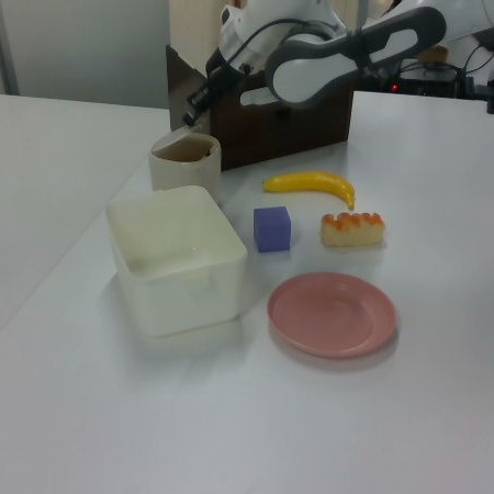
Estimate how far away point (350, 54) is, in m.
0.945
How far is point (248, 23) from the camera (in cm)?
106.1
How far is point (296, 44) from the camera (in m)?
0.987
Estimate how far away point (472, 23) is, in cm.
90.1
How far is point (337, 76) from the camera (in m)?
0.971
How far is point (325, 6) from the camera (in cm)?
101.8
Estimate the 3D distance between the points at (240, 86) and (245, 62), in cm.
6.9
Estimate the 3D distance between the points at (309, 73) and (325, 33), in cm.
8.8
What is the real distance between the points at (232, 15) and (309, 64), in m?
0.220
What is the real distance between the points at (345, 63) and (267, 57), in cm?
17.6
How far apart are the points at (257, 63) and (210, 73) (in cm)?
9.3
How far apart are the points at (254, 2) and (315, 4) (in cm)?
9.5
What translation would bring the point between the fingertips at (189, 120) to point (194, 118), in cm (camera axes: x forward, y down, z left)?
-2.0, 0.0, -1.0
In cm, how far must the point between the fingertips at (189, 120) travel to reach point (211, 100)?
8.8
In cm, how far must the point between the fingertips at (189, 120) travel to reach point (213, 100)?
9.2
